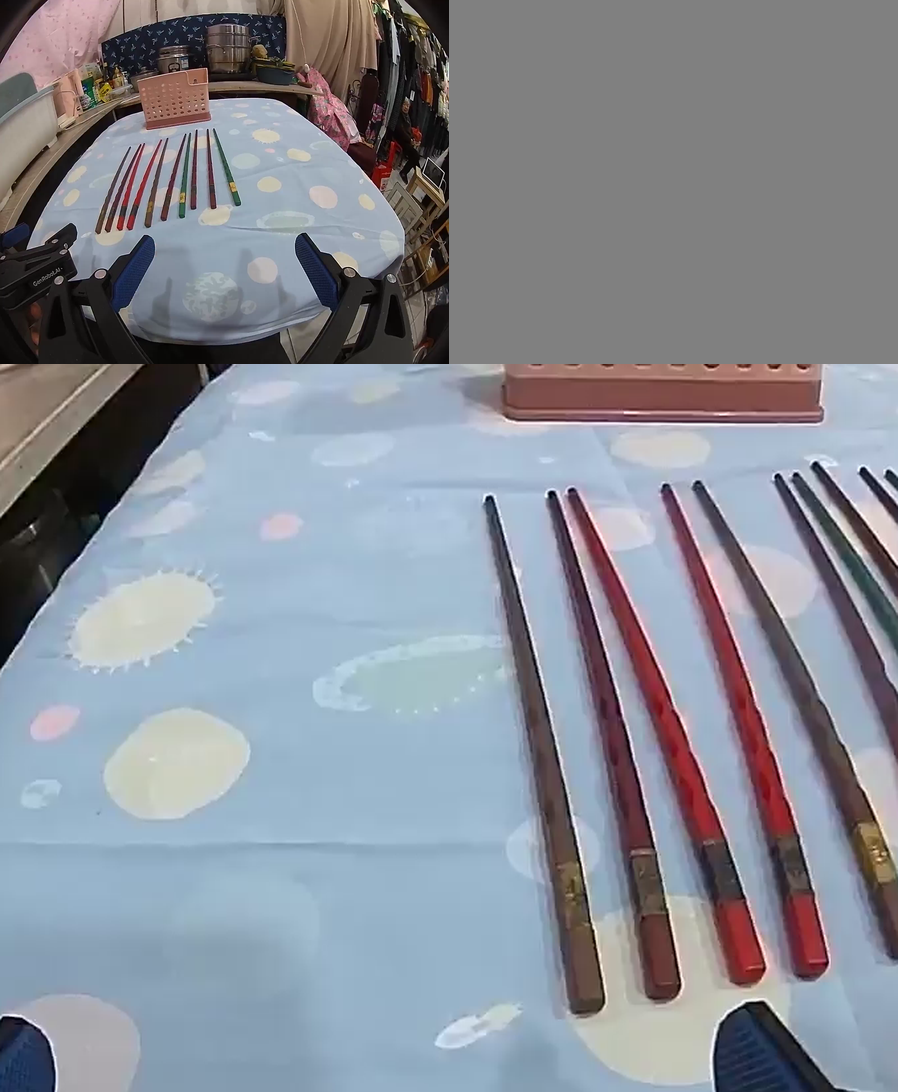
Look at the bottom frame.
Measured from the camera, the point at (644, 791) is 22 centimeters away.
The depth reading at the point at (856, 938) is 18 centimeters.
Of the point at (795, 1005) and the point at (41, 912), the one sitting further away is the point at (41, 912).
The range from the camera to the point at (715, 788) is 22 centimeters.
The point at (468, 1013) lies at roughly 18 centimeters from the camera.
